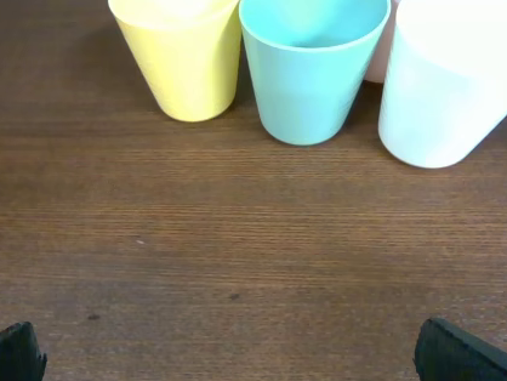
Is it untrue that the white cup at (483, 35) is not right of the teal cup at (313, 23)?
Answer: yes
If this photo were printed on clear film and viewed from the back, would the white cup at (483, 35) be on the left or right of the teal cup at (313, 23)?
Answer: left
